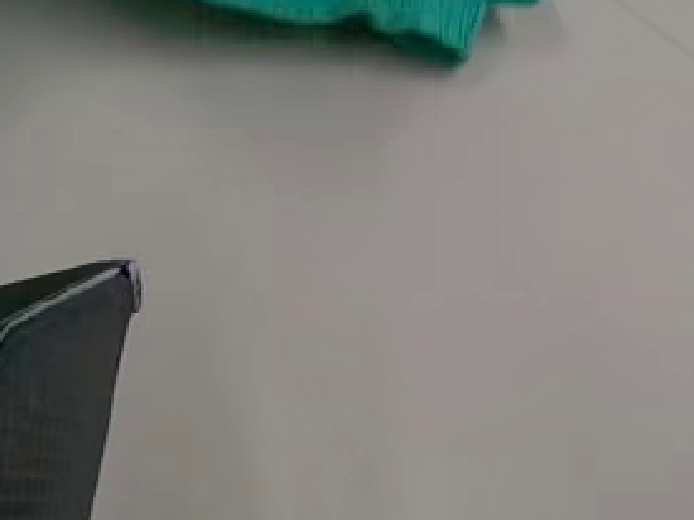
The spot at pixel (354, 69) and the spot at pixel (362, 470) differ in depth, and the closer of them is the spot at pixel (362, 470).
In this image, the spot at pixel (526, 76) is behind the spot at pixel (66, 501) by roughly 224 mm.
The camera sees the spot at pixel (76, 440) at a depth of 87 mm.
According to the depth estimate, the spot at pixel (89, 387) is 91 mm from the camera.
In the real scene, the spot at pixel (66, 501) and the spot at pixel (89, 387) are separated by 11 mm, point to point.
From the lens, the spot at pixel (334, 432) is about 194 mm away.
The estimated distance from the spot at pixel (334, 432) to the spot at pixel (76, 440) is 111 mm.
